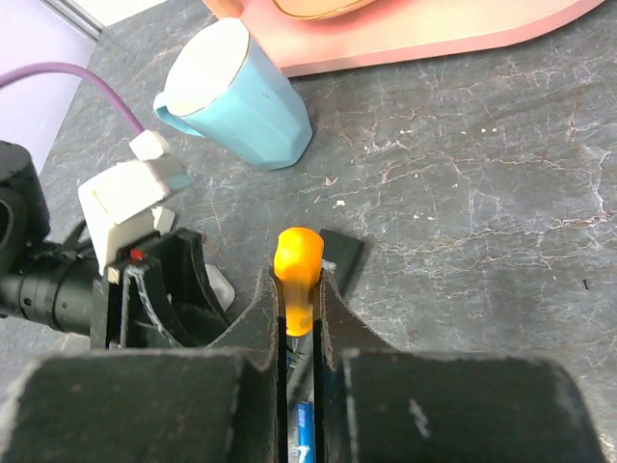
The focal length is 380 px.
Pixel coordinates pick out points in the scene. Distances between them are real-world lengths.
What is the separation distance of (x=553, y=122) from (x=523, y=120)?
1.8cm

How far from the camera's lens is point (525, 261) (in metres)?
0.225

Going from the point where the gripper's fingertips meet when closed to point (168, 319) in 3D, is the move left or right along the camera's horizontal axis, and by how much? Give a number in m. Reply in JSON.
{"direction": "left", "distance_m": 0.082}

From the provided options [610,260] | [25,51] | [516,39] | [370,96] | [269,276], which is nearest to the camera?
[269,276]

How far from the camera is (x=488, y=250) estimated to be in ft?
0.782

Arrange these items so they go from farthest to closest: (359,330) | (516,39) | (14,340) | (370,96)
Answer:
(14,340) > (370,96) > (516,39) > (359,330)

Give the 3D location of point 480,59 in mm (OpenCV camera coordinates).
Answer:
(133, -132, 285)

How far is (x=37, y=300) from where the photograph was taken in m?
0.239

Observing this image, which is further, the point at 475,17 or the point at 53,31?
the point at 53,31

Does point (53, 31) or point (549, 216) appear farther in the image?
point (53, 31)

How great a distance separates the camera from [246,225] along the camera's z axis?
35.3 cm

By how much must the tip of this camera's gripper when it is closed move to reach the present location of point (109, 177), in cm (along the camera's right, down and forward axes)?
(-10.9, -4.9, 6.1)

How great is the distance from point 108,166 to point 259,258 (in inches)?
13.00

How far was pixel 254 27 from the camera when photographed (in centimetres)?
40.3

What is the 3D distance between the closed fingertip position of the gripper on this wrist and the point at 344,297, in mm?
136

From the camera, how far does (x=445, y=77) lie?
295mm

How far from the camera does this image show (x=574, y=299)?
0.679 feet

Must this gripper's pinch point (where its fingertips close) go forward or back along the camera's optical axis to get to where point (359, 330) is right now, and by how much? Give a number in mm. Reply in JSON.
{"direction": "back", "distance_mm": 55}

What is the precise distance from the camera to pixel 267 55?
0.276 meters

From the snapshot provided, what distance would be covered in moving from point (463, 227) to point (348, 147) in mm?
121

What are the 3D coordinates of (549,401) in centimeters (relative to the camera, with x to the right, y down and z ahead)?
(2.0, 1.4, 3.1)

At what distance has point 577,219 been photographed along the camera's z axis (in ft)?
0.717

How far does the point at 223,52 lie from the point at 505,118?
20.3 centimetres

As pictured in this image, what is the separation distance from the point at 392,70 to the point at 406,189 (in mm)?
116

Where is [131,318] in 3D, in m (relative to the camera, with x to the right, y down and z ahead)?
(-0.103, 0.051, 0.220)

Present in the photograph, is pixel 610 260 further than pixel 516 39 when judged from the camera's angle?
No

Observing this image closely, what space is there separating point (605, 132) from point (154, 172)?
27.0cm
